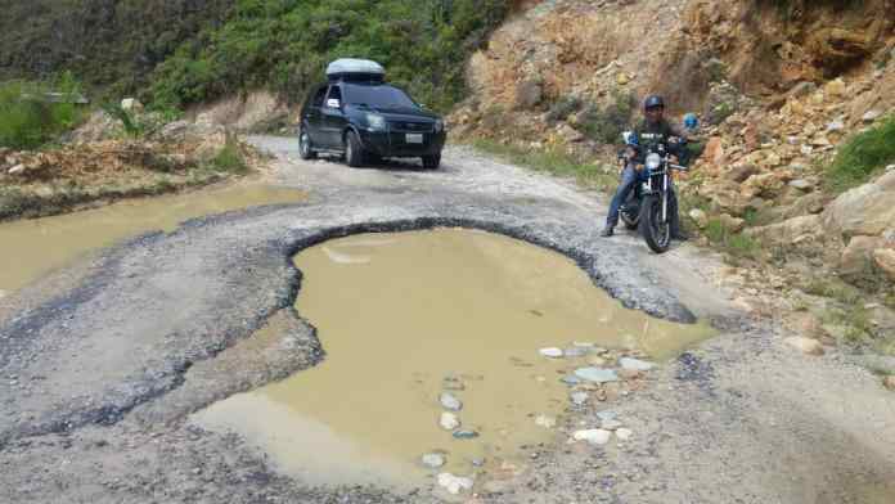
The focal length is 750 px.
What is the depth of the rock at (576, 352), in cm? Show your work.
Edges: (563, 352), (590, 350)
Real size: about 18.5 cm
Apparent size = sqrt((590 - 563)^2 + (352 - 350)^2) = 27 px
Distance = focal length * real size / apparent size = 750 * 18.5 / 27 = 513.9 cm
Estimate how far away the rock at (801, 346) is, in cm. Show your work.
Edges: (783, 339), (824, 349)
Real size: about 29.1 cm
Apparent size = sqrt((824 - 783)^2 + (349 - 339)^2) = 42 px
Distance = focal length * real size / apparent size = 750 * 29.1 / 42 = 519.6 cm
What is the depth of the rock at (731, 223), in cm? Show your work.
Edges: (719, 217), (744, 225)
Real size: about 30.4 cm
Apparent size = sqrt((744 - 719)^2 + (225 - 217)^2) = 26 px
Distance = focal length * real size / apparent size = 750 * 30.4 / 26 = 876.9 cm
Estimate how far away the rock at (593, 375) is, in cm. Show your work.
Edges: (574, 374), (617, 374)
Real size: about 26.9 cm
Apparent size = 617 - 574 = 43 px
Distance = focal length * real size / apparent size = 750 * 26.9 / 43 = 469.2 cm
